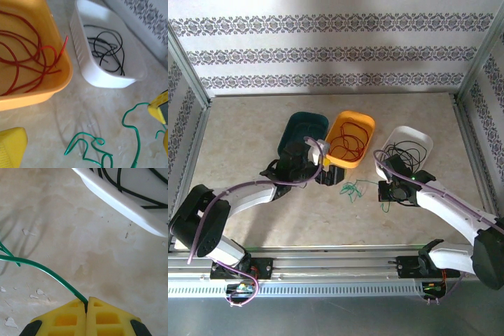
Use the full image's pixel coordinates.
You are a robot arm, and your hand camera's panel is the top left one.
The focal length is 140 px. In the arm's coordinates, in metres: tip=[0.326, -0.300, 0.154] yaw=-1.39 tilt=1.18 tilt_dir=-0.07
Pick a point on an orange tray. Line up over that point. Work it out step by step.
Orange tray: at (26, 99)
Spot straight below the gripper: (43, 161)
Offset right in the picture ≈ -0.048 m
Offset up in the picture ≈ 0.059 m
Picture right, in the arm's axes = (cos(yaw), sin(yaw)) = (cos(-1.39), sin(-1.39)) = (0.180, -0.984)
Picture up, in the arm's axes = (-sin(yaw), cos(yaw)) = (0.984, 0.180)
Move = offset right × picture right + offset up × picture up = -0.048 × (0.180, -0.984) + 0.059 × (0.984, 0.180) = (0.049, 0.058) m
Target = tip + move = (0.326, -0.300) + (0.049, 0.058) = (0.375, -0.242) m
Length of the move = √(0.049² + 0.058²) = 0.076 m
Lined up before moving (within 0.02 m)? 0.076 ≥ 0.02, so no
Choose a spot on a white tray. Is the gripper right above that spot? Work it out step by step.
White tray: at (103, 75)
Spot straight below the gripper: (43, 161)
Offset right in the picture ≈ 0.063 m
Offset up in the picture ≈ 0.142 m
Picture right, in the arm's axes = (cos(yaw), sin(yaw)) = (cos(-1.39), sin(-1.39)) = (0.180, -0.984)
Picture up, in the arm's axes = (-sin(yaw), cos(yaw)) = (0.984, 0.180)
Move = offset right × picture right + offset up × picture up = 0.063 × (0.180, -0.984) + 0.142 × (0.984, 0.180) = (0.151, -0.036) m
Target = tip + move = (0.326, -0.300) + (0.151, -0.036) = (0.477, -0.336) m
Length of the move = √(0.151² + (-0.036)²) = 0.155 m
Lined up (within 0.02 m)? 0.155 ≥ 0.02, so no
